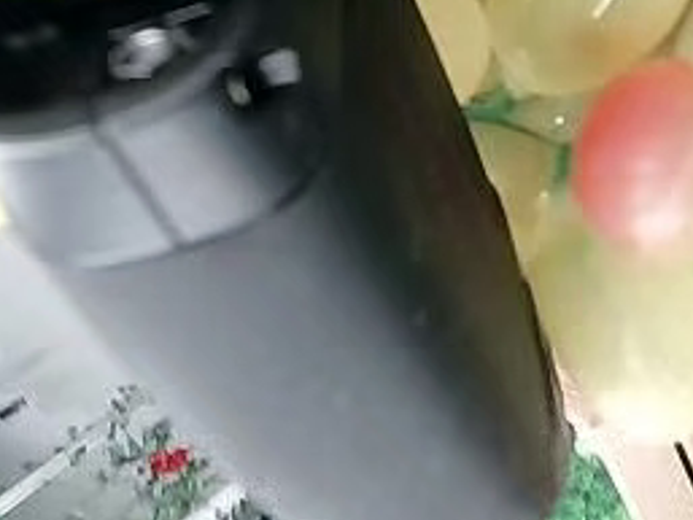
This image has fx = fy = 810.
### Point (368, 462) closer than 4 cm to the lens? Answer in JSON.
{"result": false}

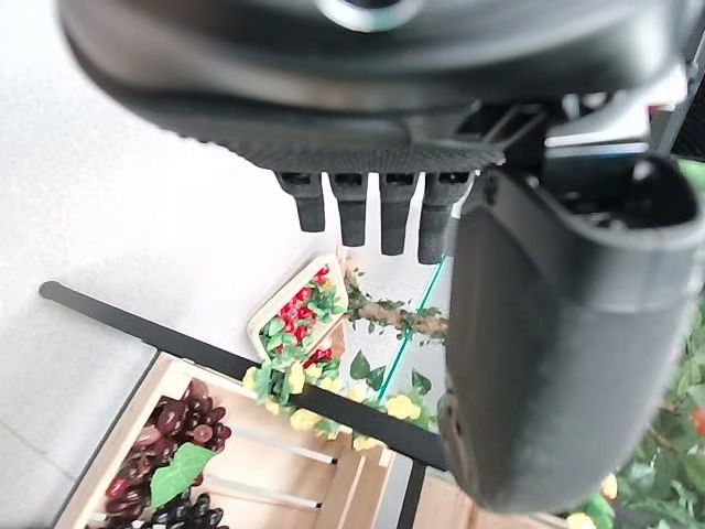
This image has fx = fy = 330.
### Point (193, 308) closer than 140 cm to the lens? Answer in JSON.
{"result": true}

